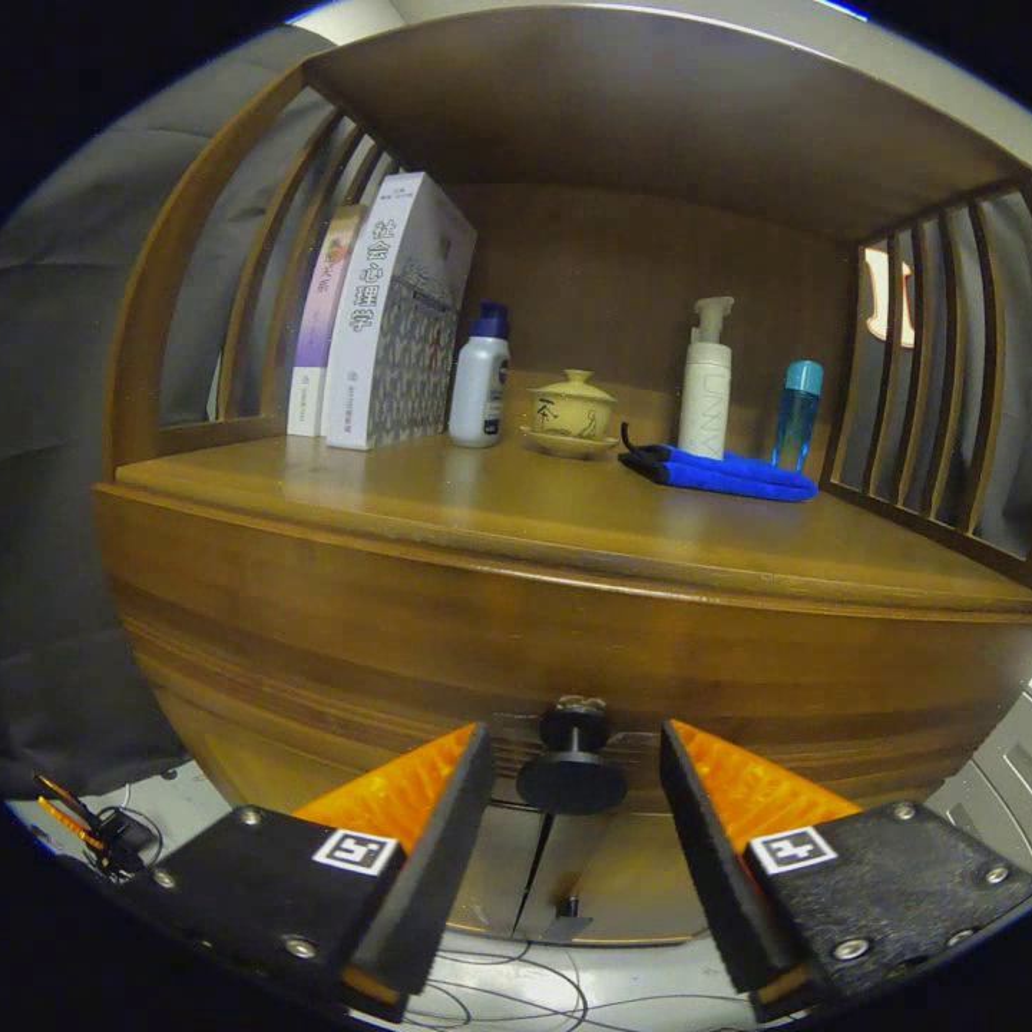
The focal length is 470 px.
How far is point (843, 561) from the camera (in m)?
0.187
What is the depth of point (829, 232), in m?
0.375
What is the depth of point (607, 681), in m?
0.155
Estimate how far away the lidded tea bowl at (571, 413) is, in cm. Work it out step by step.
Physical span ~ 7.2 cm
Edges: (526, 414), (614, 414)
Apparent span = 614 - 526 = 88 px
Distance from the camera = focal length * physical span / apparent span = 470 * 7.2 / 88 = 38.5 cm
